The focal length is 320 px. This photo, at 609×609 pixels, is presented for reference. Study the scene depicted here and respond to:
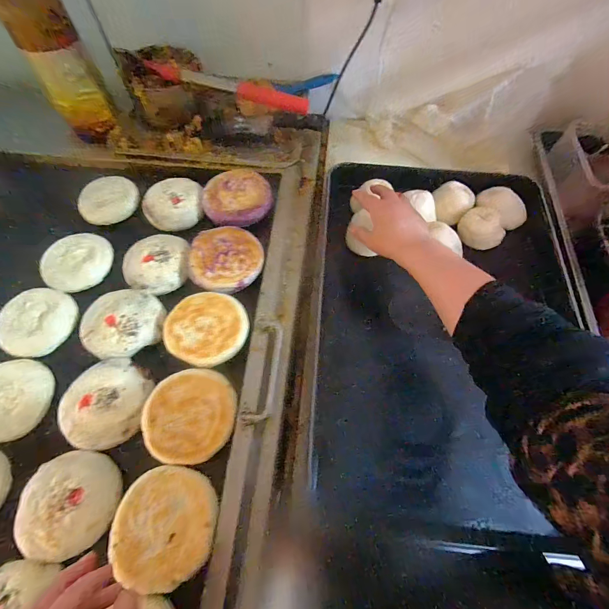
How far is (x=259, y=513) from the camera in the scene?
36.1 cm

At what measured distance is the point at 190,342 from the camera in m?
0.410

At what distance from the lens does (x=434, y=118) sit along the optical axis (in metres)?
0.670

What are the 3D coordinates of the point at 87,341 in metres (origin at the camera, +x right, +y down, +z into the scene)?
(-0.287, 0.049, 0.423)

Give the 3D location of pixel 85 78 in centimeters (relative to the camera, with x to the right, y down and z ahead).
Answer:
(-36.7, -37.8, 53.4)

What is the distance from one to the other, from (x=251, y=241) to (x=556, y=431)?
40.6cm

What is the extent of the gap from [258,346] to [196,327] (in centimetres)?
8.5

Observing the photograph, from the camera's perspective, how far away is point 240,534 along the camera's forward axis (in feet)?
1.126

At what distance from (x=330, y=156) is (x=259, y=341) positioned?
0.493 m

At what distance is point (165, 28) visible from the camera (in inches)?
29.19

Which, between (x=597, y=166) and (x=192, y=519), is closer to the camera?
(x=192, y=519)

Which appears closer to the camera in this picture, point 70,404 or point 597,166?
point 70,404

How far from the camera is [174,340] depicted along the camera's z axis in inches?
16.14

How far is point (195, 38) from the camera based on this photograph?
0.784 m

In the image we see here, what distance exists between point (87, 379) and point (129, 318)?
3.46 inches

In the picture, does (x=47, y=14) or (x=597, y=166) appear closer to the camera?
(x=47, y=14)

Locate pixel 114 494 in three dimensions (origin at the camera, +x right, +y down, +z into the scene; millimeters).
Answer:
(-212, 213, 356)

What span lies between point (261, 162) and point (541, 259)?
1.699 feet

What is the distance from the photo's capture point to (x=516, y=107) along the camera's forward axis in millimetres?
628

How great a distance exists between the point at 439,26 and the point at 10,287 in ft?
3.174

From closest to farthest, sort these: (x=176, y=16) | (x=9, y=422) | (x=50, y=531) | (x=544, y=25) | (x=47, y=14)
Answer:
1. (x=50, y=531)
2. (x=9, y=422)
3. (x=47, y=14)
4. (x=544, y=25)
5. (x=176, y=16)

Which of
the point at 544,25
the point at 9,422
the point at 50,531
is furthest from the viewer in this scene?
the point at 544,25

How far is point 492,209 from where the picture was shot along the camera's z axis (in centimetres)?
56.8
